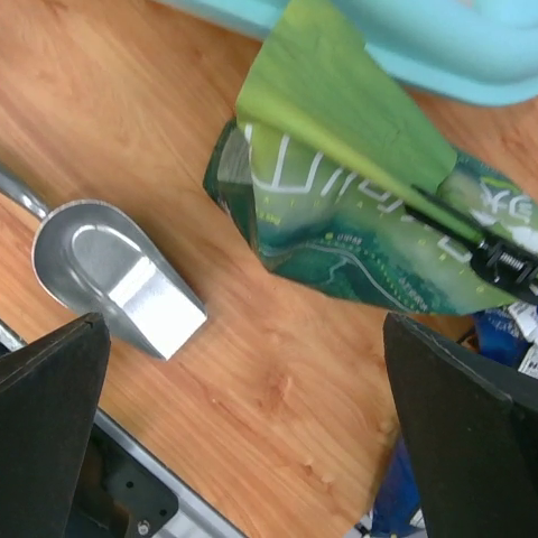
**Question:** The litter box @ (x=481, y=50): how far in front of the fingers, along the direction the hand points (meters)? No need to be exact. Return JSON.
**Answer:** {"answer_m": 0.21}

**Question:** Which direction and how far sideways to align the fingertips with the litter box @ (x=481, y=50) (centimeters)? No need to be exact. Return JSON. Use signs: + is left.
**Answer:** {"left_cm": -15}

